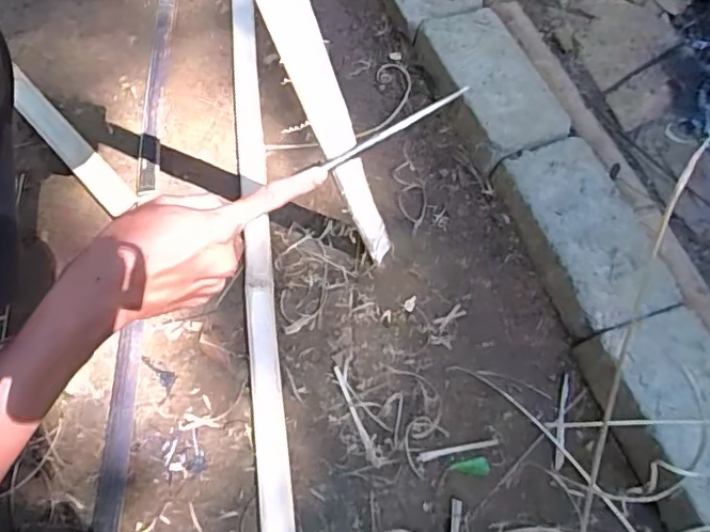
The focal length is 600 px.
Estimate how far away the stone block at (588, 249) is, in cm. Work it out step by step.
Edge pixels: (540, 146), (626, 321)
True size ≈ 21.7 cm
Size in pixels = √((626 - 540)² + (321 - 146)²) = 195 px
Distance = focal length · true size / size in pixels = 600 · 21.7 / 195 = 66.8 cm
